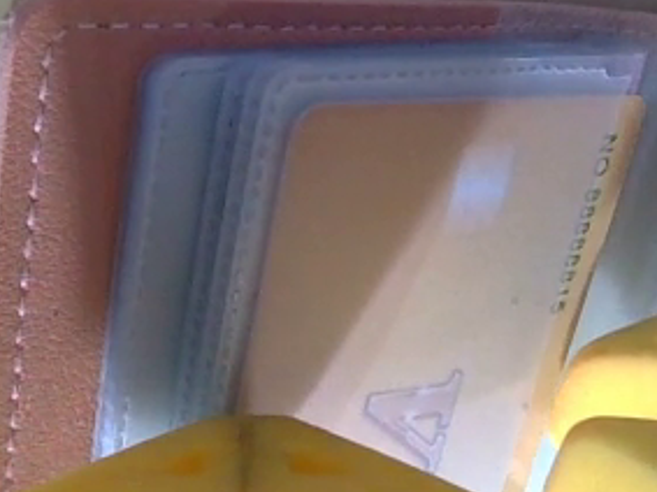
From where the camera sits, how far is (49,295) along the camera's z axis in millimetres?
84

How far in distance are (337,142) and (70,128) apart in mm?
25

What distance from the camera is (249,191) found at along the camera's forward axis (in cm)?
8.5

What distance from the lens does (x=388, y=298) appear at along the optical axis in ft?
0.332

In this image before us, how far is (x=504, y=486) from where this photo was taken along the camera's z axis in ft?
0.446

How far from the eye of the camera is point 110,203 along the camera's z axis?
8.4 cm

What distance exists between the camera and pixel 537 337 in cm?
12.3

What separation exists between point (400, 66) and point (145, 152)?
0.027 m

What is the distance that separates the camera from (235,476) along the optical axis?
80 mm

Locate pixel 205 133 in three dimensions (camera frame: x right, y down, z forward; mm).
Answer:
(-11, -10, 83)

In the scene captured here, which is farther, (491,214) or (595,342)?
(595,342)

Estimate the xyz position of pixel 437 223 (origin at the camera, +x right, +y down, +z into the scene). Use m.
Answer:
(0.012, -0.003, 0.101)

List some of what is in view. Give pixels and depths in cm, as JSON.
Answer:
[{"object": "yellow-orange card", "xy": [421, 240], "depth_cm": 10.0}]

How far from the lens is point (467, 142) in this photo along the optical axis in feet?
0.324

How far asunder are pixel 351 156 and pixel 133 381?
0.101ft

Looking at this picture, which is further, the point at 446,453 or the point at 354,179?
the point at 446,453

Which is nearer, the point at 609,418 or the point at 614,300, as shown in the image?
the point at 609,418

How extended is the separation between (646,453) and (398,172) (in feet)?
0.134
